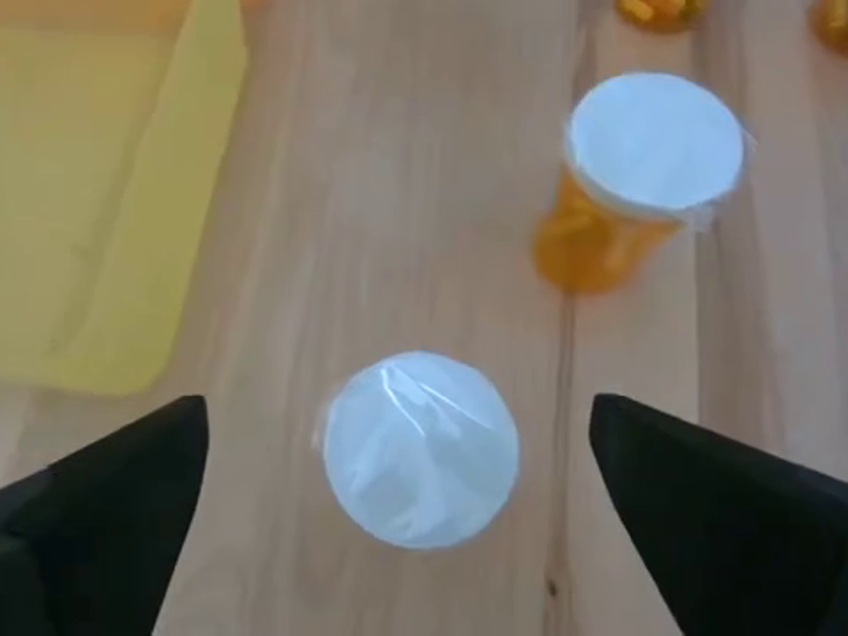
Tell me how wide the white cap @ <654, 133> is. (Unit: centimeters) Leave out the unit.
4.5
